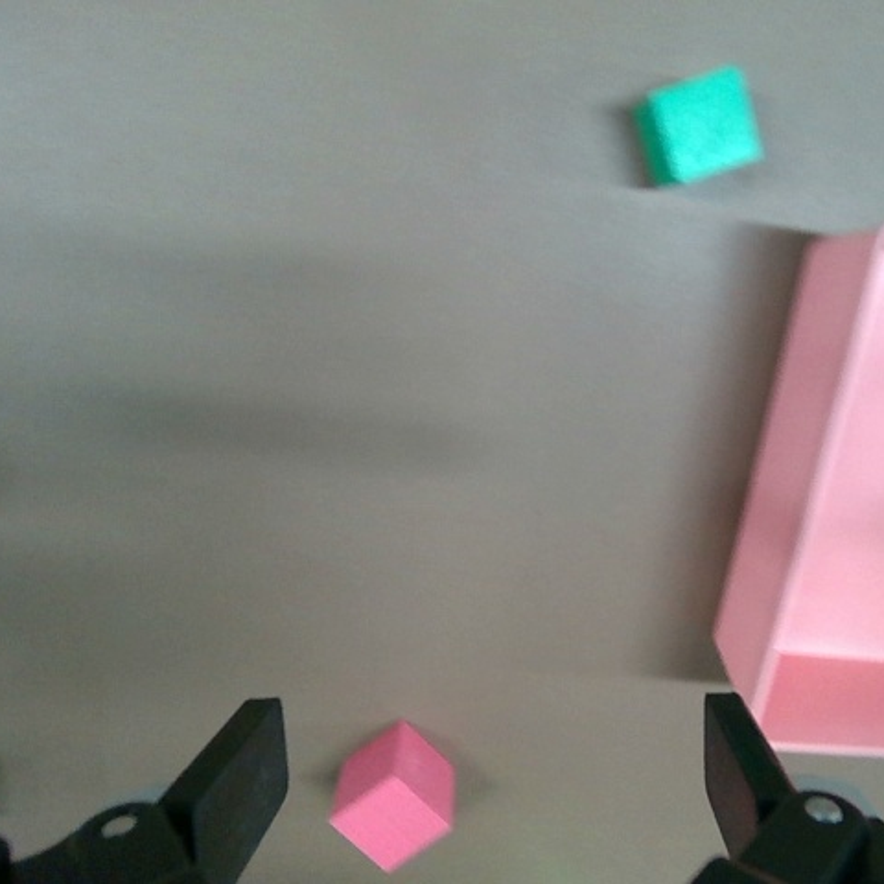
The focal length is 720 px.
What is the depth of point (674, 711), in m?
0.551
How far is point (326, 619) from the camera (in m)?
0.503
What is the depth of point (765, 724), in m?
0.461
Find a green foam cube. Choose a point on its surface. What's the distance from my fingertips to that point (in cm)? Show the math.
Where the fingertips would meet: pixel (494, 704), depth ≈ 16.4 cm
Green foam cube: pixel (698, 129), depth ≈ 38.0 cm
Forward = object depth - fingertip depth = 38.0 - 16.4 = 21.6 cm
Right of the fingertips ≈ 9.5 cm
Down from the fingertips ≈ -22.9 cm
Distance = √(forward² + right² + down²) = √(21.6² + 9.5² + (-22.9)²) = 32.9 cm
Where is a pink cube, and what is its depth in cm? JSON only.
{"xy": [396, 783], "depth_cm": 48.1}
